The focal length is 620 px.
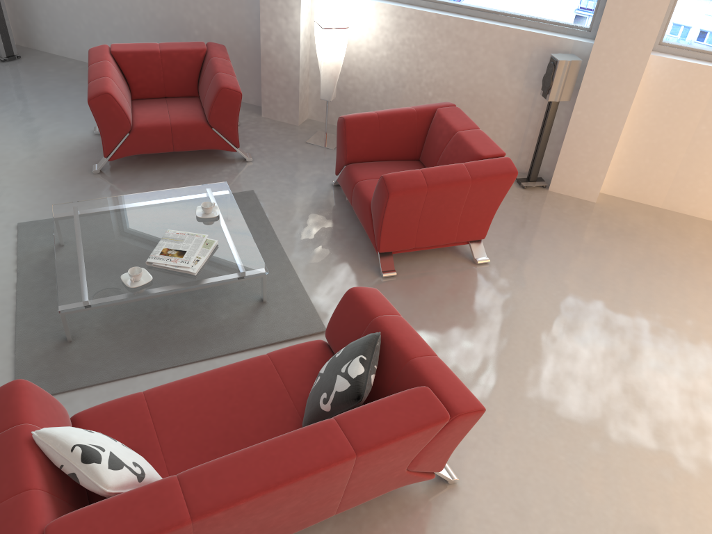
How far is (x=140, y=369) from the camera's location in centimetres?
338

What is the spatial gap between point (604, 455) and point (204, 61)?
4.38m

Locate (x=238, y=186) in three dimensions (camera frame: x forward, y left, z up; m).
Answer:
(4.97, 0.95, 0.65)

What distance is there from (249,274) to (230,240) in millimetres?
376

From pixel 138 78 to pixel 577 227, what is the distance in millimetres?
3824

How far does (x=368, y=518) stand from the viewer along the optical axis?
2799 mm

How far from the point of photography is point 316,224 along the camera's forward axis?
4.64 metres

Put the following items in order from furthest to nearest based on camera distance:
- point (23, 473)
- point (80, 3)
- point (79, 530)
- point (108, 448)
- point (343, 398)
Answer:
point (80, 3)
point (343, 398)
point (108, 448)
point (23, 473)
point (79, 530)

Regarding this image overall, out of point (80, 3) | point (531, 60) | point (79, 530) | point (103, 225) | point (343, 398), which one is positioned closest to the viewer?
point (79, 530)

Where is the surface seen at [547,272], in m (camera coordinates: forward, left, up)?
(4.37, -1.36, -0.04)

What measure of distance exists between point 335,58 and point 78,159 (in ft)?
7.53

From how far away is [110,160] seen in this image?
4.93 m

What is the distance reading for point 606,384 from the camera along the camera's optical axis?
11.7 feet

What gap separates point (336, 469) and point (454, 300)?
2.06m

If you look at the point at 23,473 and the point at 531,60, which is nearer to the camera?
the point at 23,473

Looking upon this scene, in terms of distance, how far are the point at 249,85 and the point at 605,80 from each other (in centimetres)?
332

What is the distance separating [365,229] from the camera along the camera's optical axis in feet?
14.1

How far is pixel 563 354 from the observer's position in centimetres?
373

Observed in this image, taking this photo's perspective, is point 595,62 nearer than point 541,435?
No

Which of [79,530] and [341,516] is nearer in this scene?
[79,530]

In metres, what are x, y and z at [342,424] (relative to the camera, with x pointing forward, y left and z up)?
(2.30, 0.05, -0.59)

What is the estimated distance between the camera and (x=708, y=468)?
3.15 metres

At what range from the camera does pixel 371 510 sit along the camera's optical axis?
2.83m
